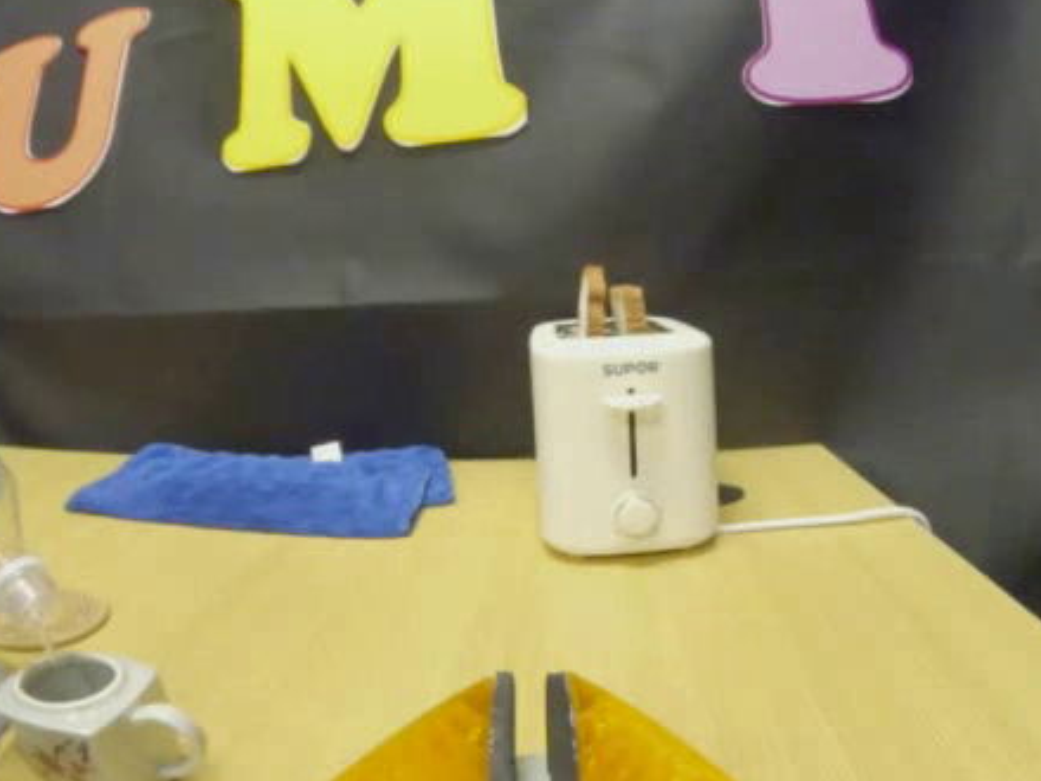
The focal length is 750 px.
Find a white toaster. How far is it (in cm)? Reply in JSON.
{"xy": [623, 384], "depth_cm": 48.5}
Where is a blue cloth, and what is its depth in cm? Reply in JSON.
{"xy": [235, 491], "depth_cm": 64.2}
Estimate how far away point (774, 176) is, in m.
0.65
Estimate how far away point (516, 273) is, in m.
0.72
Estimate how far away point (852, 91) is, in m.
0.59
